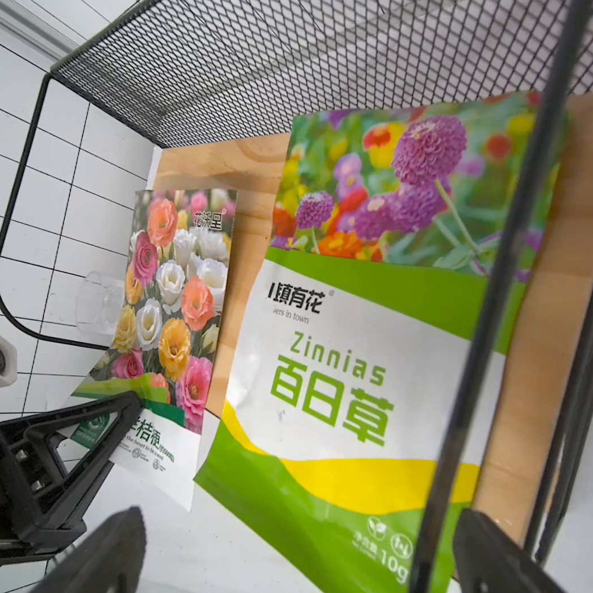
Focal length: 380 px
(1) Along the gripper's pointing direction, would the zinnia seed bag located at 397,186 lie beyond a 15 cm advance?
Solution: No.
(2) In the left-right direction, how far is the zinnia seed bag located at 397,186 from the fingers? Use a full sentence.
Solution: The off-center distance of the zinnia seed bag located at 397,186 from the gripper centerline is 3.6 cm right.
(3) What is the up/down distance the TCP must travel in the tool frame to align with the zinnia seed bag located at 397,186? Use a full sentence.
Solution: The gripper's vertical error to the zinnia seed bag located at 397,186, expressed in its own frame, is 6.4 cm up.
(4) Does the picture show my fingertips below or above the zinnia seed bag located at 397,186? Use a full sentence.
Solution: The fingertips appear below the zinnia seed bag located at 397,186 in the picture.
